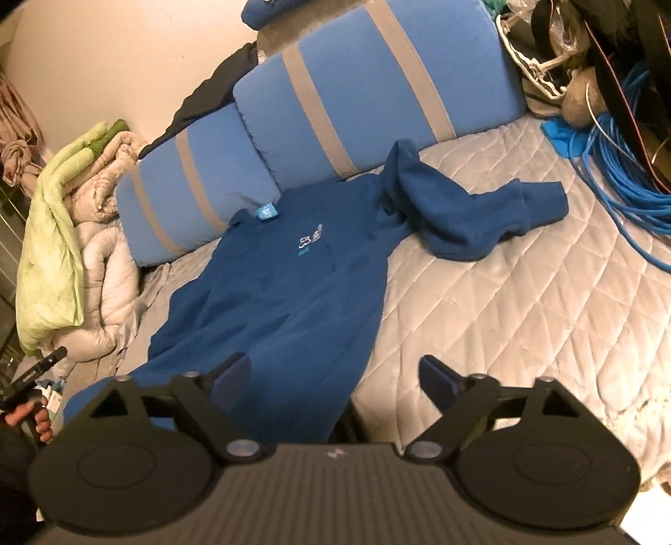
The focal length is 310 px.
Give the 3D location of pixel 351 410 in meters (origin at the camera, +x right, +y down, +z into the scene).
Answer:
(0.019, 0.127, 0.297)

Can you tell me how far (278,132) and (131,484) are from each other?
694 millimetres

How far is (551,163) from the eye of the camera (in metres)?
0.357

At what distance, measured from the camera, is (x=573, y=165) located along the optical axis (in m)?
0.329

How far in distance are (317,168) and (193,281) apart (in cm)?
39.3

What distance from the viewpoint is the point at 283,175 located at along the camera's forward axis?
0.687 m

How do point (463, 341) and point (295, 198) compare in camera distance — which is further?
point (295, 198)

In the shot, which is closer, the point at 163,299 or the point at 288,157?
the point at 288,157

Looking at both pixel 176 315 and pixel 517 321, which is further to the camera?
pixel 176 315

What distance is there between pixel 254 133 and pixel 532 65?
59.4cm

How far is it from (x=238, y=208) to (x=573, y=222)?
0.713 meters

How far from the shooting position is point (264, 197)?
2.383ft

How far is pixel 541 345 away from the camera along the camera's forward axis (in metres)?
0.230

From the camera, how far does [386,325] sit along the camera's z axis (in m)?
0.343

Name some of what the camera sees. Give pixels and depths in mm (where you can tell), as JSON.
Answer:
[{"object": "dark blue sweatshirt", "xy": [289, 302], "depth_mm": 461}, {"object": "blue cable coil", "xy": [625, 176]}]

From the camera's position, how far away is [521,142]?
0.419 metres

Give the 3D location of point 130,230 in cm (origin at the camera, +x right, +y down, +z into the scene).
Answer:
(-65.9, -17.4, 85.6)

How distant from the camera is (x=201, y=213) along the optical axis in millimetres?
780
